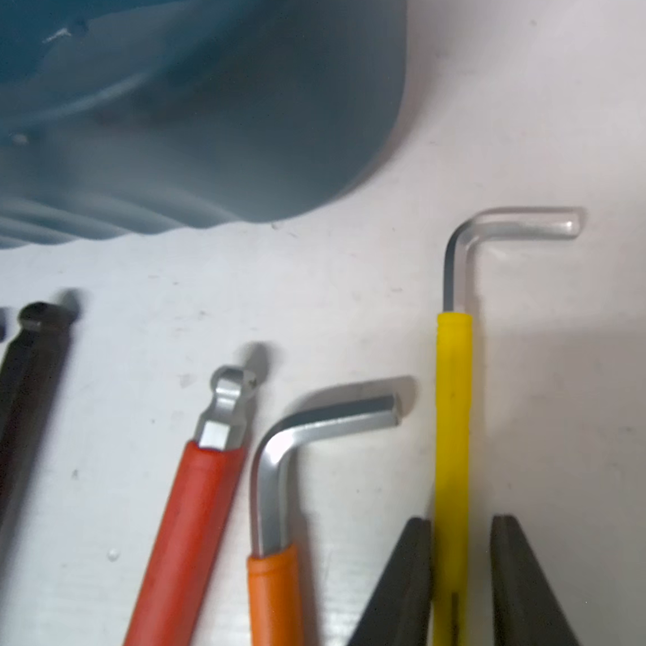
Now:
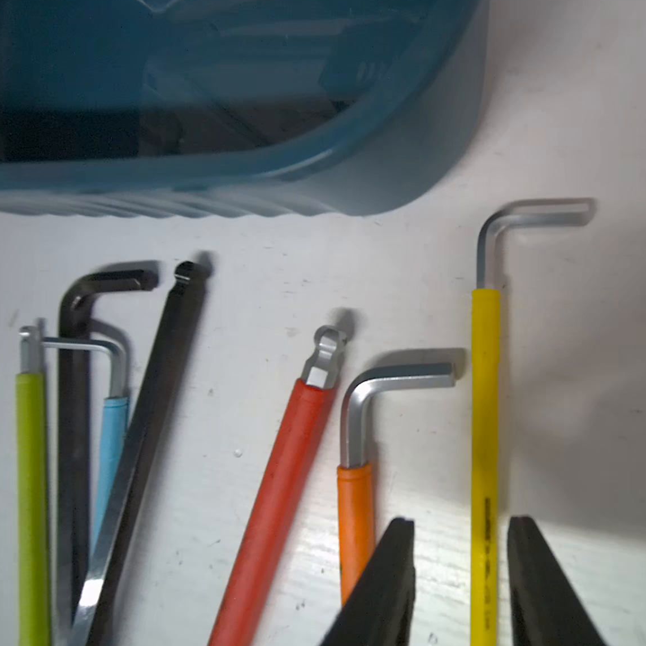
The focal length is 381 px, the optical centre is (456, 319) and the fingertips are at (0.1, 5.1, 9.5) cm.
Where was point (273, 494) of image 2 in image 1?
[156, 608]
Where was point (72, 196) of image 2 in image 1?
out of view
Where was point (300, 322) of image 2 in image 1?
[197, 366]
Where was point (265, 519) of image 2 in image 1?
out of view
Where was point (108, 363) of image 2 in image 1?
out of view
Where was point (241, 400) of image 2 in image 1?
[117, 480]
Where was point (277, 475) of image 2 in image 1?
[161, 579]
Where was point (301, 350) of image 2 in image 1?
[198, 402]
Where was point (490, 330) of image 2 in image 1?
[461, 364]
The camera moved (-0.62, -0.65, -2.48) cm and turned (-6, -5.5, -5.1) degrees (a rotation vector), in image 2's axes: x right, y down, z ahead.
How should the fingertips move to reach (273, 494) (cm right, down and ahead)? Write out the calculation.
In image 1: (156, 608)
Lens distortion: small
Without the rotation = (156, 608) rotated by (6, 5.5, 5.1) degrees = (208, 511)
Shift in x = 208 - 273 = -65 px
Pixels from centre = 208 - 456 = -248 px
Depth = (focal length * move right - pixels from centre * move ahead) / shift = (381 * (-0.62) - (-248) * (-2.48)) / (-65) = (-236.22 - 615.04) / (-65) = -851.26 / (-65) = 13.1 cm
Right of the camera ~ -6.3 cm
Down from the camera ~ 5.6 cm
From the fingertips = (right, down, depth) - fingertips = (-6.3, 5.6, 13.1) - (0.1, 5.1, 9.5) = (-6.4, 0.5, 3.6) cm
Between the fingers? no
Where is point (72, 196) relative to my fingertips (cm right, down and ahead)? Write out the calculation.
In image 1: out of view, so can't triangulate
Estimated depth ~ 9.9 cm
Right of the camera ~ -10.0 cm
Down from the camera ~ -3.0 cm
From the fingertips = (right, down, depth) - fingertips = (-10.0, -3.0, 9.9) - (0.1, 5.1, 9.5) = (-10.1, -8.1, 0.4) cm
Between the fingers? no
